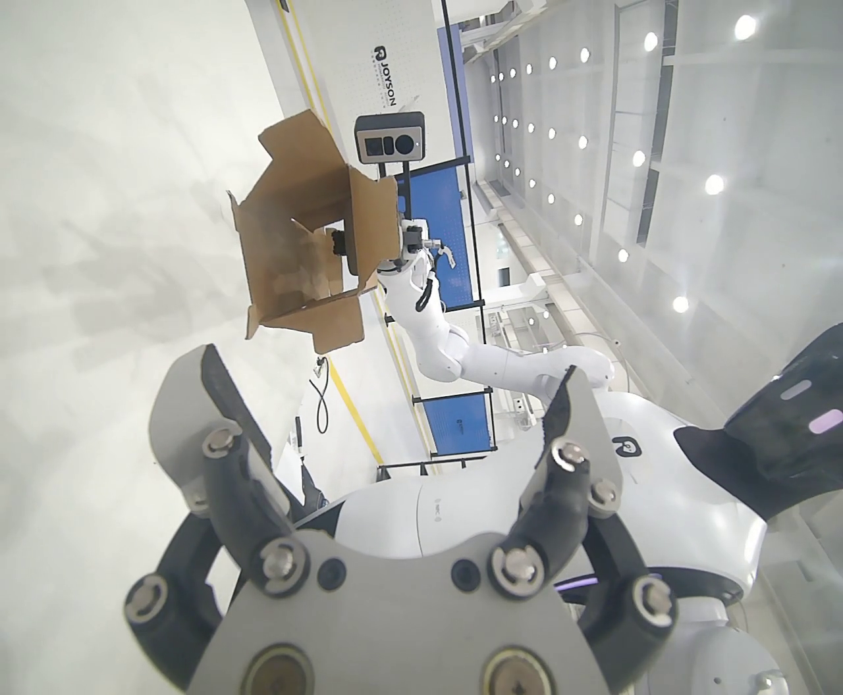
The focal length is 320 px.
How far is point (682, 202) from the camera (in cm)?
355.5
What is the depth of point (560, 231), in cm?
594.3
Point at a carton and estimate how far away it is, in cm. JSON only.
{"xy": [298, 245], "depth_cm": 28.9}
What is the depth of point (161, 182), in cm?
30.7
